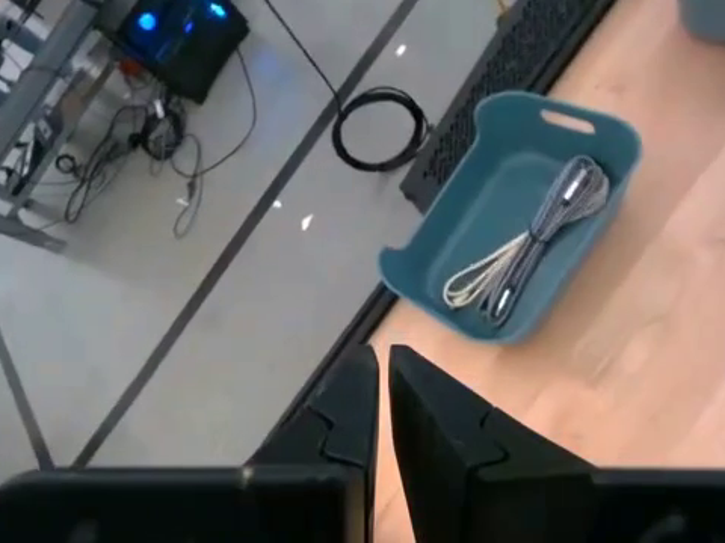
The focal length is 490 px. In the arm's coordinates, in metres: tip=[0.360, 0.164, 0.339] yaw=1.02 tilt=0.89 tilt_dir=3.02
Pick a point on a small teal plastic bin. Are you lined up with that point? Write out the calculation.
Small teal plastic bin: at (487, 204)
Where the gripper would land if lowered vertically: (545, 462)
Error right in the picture: about -0.011 m
Error up in the picture: about 0.239 m
Picture right, in the arm's axes = (cos(yaw), sin(yaw)) = (cos(1.02), sin(1.02)) = (0.523, 0.852)
Picture up, in the arm's axes = (-sin(yaw), cos(yaw)) = (-0.852, 0.523)
Move = error right * picture right + error up * picture up = -0.011 * (0.523, 0.852) + 0.239 * (-0.852, 0.523) = (-0.209, 0.116) m
New position = tip + move = (0.360, 0.164) + (-0.209, 0.116) = (0.151, 0.280) m
Length of the move = sqrt((-0.209)^2 + 0.116^2) = 0.239 m
Lined up (within 0.02 m)? 0.239 >= 0.02, so no
